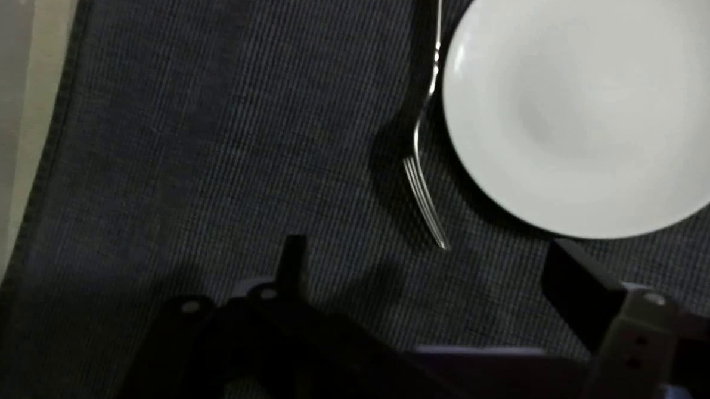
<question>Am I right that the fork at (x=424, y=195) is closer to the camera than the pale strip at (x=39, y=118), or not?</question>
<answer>yes</answer>
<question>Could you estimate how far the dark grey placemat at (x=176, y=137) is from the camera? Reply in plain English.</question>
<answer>Its depth is about 9.6 inches.</answer>
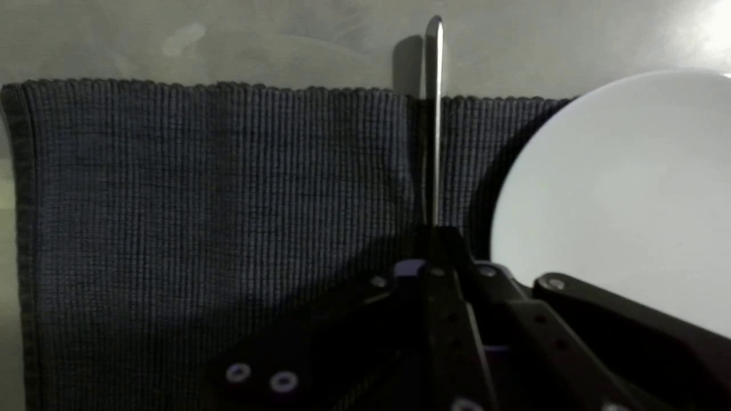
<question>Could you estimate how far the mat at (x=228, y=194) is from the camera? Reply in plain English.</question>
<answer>Its depth is about 7.3 inches.</answer>
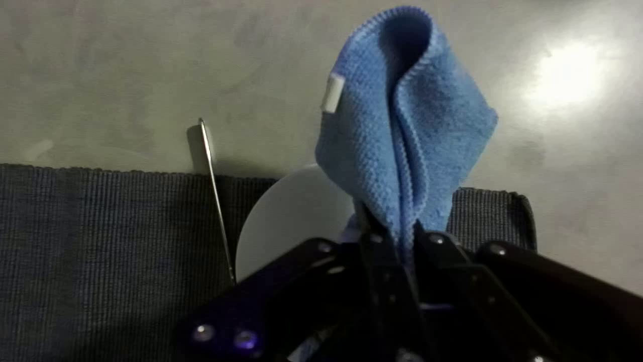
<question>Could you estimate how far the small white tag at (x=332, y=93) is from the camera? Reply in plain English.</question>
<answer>Its depth is about 5.5 inches.</answer>
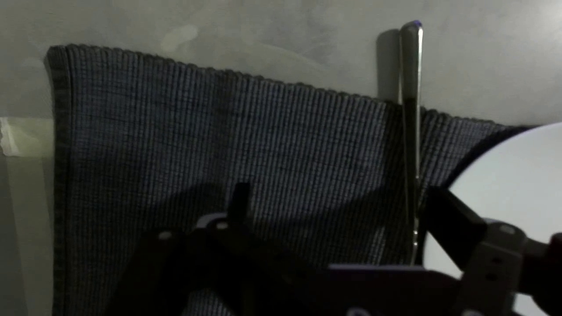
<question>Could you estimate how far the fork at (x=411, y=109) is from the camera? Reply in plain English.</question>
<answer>Its depth is about 6.5 inches.</answer>
